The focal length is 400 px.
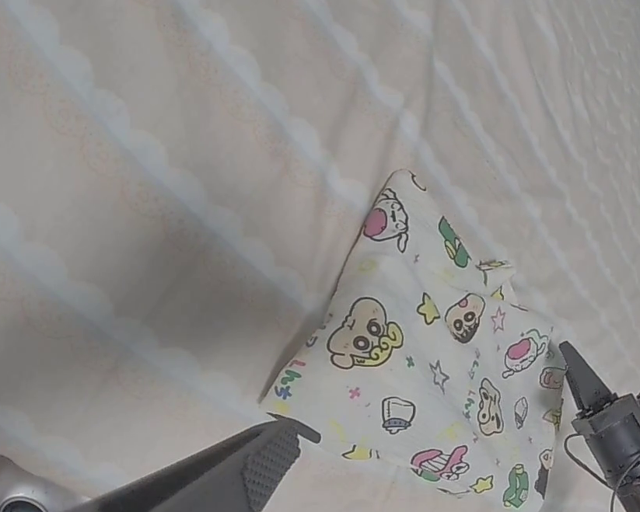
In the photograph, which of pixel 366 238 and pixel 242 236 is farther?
pixel 366 238

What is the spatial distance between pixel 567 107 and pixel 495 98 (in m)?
0.18

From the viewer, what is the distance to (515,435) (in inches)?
13.50

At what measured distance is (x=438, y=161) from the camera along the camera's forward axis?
12.96 inches

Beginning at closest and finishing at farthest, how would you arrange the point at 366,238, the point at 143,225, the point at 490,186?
1. the point at 143,225
2. the point at 366,238
3. the point at 490,186

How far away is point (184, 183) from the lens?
0.760 ft

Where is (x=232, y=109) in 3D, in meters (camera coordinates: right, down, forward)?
(-0.056, -0.084, 0.242)

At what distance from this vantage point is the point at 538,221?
1.368 feet

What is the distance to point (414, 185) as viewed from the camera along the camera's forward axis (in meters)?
0.31

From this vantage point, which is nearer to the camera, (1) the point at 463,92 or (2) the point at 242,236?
(2) the point at 242,236

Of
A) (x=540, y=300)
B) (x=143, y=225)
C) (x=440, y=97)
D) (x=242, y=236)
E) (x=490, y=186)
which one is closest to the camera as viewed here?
(x=143, y=225)

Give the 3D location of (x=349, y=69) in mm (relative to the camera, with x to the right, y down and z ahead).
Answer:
(15, -134, 281)

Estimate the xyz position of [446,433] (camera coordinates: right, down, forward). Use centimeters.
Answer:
(8.2, 12.7, 26.5)

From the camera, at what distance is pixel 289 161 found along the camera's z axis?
10.34 inches

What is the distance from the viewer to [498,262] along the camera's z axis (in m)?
0.37

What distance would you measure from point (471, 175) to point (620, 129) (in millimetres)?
489

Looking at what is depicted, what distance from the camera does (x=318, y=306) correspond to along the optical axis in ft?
0.91

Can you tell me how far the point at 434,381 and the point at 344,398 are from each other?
65 mm

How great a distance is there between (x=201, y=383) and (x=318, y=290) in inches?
3.65

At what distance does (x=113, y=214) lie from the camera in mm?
213

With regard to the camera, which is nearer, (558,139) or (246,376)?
(246,376)

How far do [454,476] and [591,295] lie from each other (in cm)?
39.1

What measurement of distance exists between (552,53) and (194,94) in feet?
1.50
